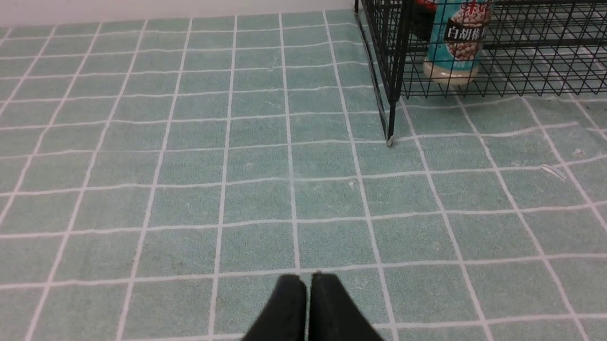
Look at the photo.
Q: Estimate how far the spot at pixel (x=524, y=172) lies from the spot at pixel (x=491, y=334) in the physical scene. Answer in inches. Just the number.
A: 5.4
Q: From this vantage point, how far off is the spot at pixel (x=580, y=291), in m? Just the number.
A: 0.274
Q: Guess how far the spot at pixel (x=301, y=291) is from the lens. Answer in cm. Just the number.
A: 10.2
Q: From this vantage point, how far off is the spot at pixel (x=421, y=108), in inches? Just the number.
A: 16.1
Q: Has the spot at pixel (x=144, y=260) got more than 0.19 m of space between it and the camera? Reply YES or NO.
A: YES
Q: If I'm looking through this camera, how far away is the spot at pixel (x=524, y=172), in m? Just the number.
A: 0.350
